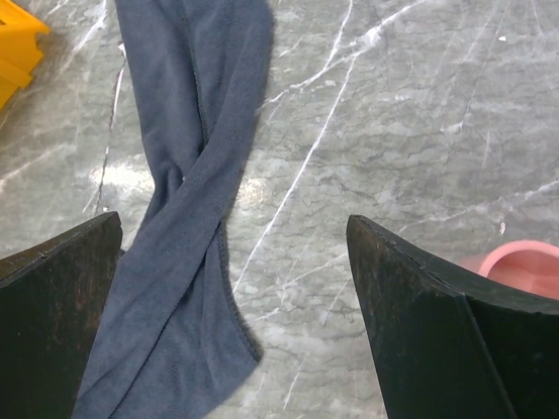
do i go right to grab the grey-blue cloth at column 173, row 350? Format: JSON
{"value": false}

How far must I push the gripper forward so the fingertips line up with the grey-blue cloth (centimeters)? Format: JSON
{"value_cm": 1.3}

